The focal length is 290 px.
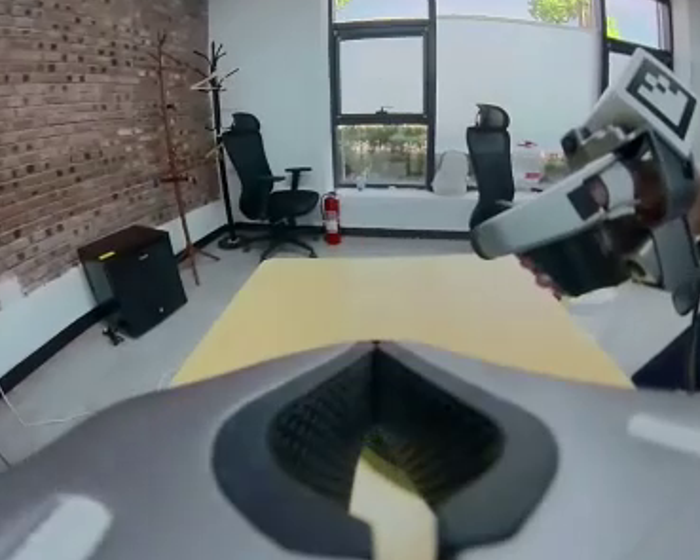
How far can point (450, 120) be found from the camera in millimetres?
2138

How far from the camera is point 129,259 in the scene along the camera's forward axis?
1.34m

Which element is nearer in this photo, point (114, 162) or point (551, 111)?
point (114, 162)

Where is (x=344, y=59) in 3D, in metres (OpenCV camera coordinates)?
(-0.077, -1.944, 2.047)

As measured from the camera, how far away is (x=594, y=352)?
35.4 cm

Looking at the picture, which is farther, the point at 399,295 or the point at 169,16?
the point at 169,16

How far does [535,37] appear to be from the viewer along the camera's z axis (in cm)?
157.8

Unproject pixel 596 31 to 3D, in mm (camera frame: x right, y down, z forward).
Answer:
(2274, -2069, 1379)

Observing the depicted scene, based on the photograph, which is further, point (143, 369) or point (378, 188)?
point (378, 188)

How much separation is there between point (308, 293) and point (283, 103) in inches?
88.87

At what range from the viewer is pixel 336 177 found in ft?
8.68

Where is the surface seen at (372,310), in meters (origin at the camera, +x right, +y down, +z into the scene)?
(0.040, 0.054, 0.514)

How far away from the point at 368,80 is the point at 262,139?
1102 millimetres

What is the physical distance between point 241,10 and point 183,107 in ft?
3.43

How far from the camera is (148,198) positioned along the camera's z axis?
1.86 metres

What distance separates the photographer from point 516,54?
1702mm

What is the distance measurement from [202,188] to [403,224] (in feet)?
6.26

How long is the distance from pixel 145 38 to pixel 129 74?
0.32 metres

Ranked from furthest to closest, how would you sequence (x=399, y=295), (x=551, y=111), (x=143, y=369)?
(x=551, y=111), (x=143, y=369), (x=399, y=295)

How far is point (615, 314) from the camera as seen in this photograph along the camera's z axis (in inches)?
56.15

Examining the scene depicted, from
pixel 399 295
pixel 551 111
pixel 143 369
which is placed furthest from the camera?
pixel 551 111

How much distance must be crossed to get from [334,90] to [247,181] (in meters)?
1.19

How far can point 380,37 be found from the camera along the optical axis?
1.87m
